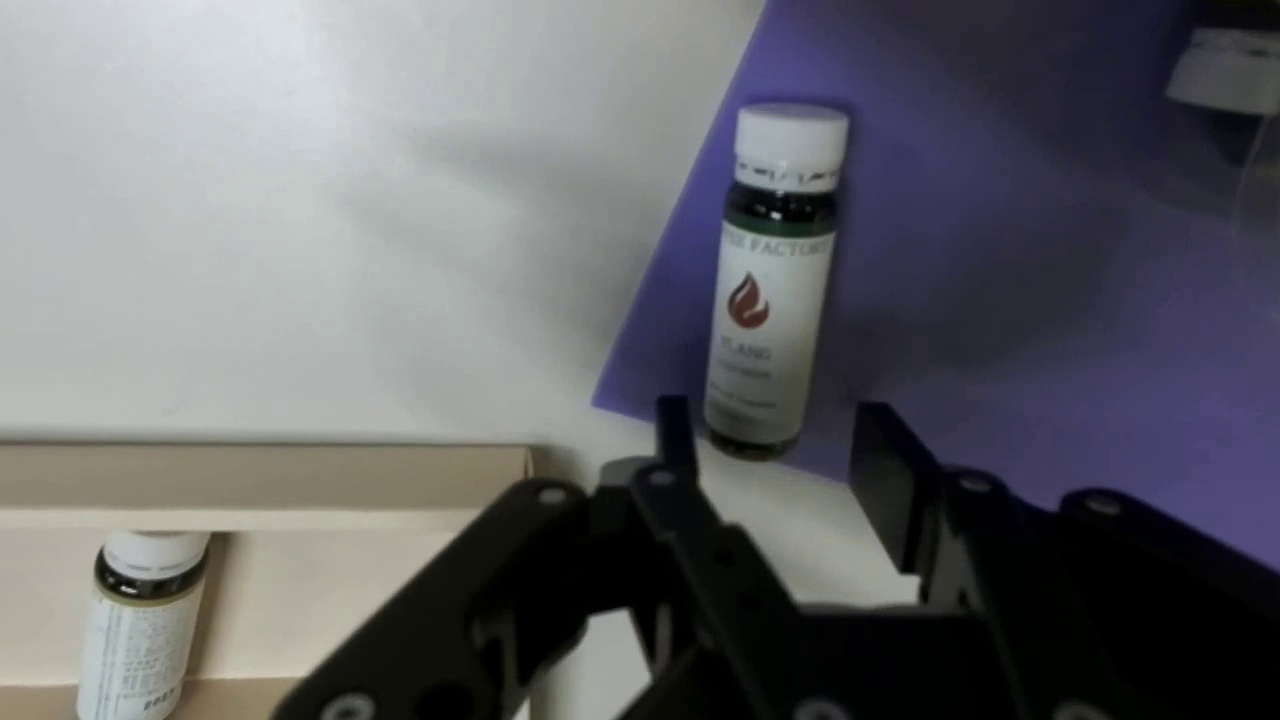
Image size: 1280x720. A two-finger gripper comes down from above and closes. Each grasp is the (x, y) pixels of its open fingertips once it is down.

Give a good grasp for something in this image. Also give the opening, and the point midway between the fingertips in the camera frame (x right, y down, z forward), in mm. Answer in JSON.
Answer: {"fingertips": [[664, 285], [860, 284]], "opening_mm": 47, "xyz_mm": [28, -18, 171]}

